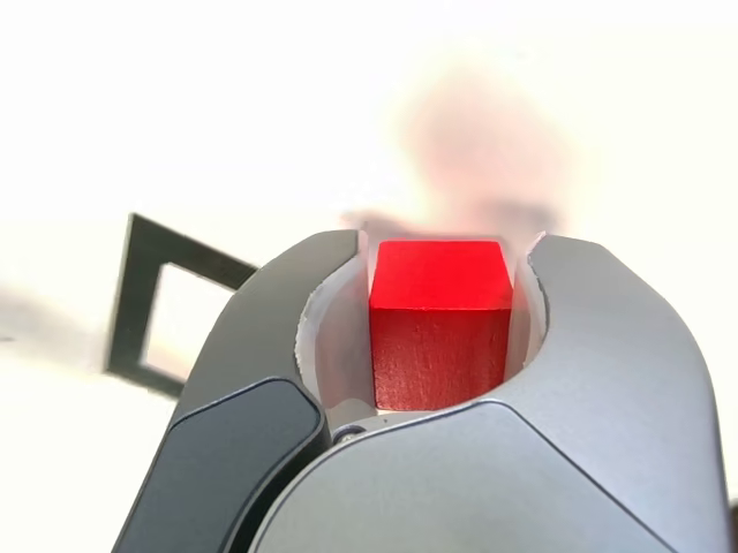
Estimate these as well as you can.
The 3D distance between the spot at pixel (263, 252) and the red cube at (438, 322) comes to 9.6 cm.
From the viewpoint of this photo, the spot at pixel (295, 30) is 14.0 cm away.
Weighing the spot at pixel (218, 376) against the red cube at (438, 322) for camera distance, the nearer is the spot at pixel (218, 376).
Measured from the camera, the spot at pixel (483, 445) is 5.7 cm away.
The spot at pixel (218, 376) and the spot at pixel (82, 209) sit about 14.9 cm from each other.
